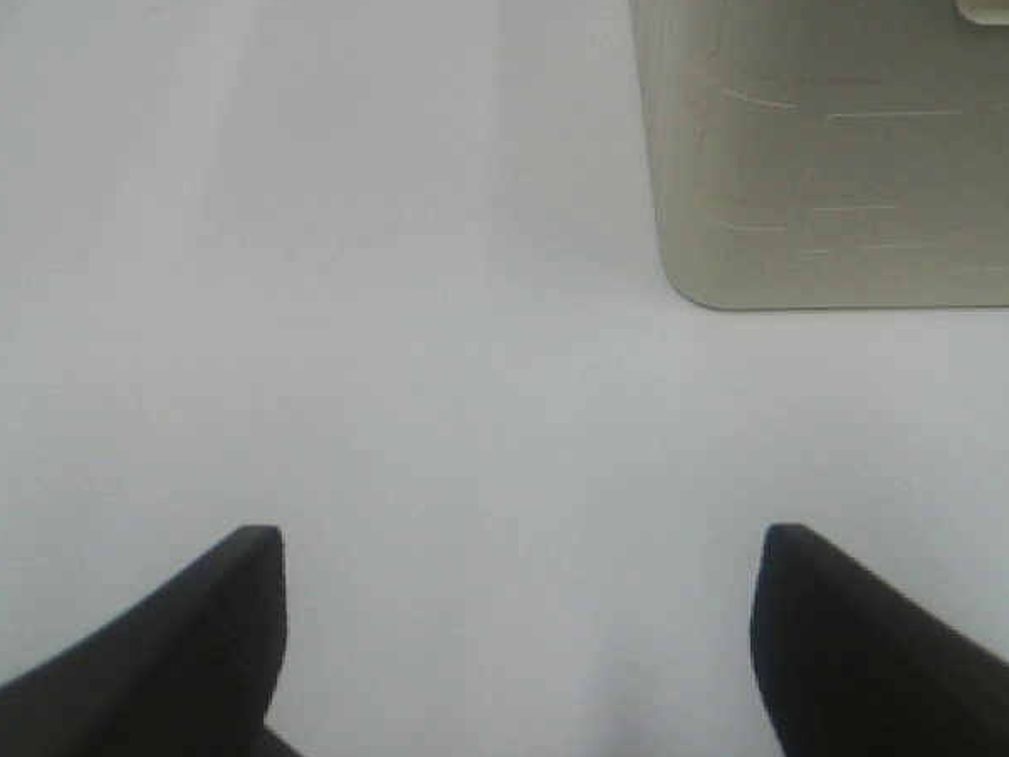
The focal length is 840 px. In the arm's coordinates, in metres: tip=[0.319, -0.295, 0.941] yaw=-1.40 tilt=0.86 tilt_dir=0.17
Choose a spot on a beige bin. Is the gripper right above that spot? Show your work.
Beige bin: at (836, 143)
Where the gripper would land: (505, 733)
Error right in the picture ≈ 0.121 m
Error up in the picture ≈ 0.190 m
Picture right, in the arm's axes = (cos(yaw), sin(yaw)) = (cos(-1.40), sin(-1.40)) = (0.170, -0.985)
Picture up, in the arm's axes = (-sin(yaw), cos(yaw)) = (0.985, 0.170)
Move = error right × picture right + error up × picture up = 0.121 × (0.170, -0.985) + 0.190 × (0.985, 0.170) = (0.208, -0.087) m
Goal = tip + move = (0.319, -0.295) + (0.208, -0.087) = (0.527, -0.382) m
Length of the move = √(0.208² + (-0.087)²) = 0.225 m
Lined up (within 0.02 m)? 0.225 ≥ 0.02, so no
